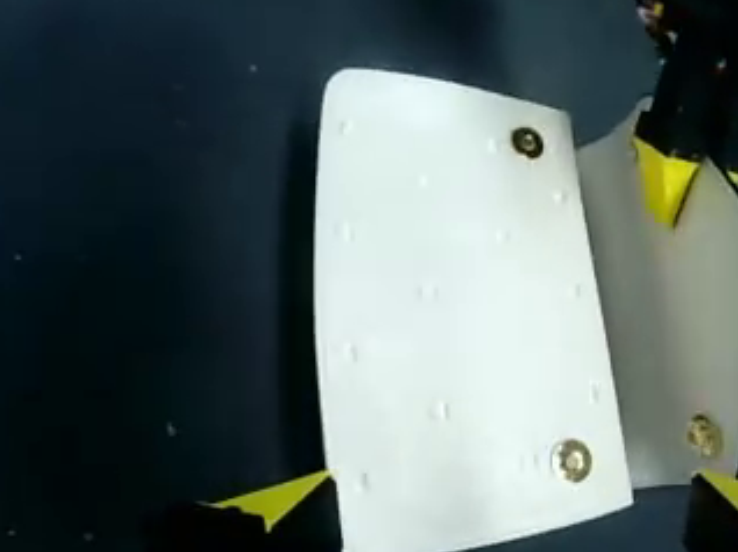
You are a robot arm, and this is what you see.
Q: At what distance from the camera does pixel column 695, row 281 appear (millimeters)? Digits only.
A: 173
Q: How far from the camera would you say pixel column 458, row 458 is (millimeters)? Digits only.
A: 177
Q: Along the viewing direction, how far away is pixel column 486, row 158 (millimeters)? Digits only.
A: 218
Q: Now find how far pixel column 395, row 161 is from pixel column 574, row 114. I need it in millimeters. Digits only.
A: 269
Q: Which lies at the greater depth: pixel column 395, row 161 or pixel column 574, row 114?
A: pixel column 574, row 114
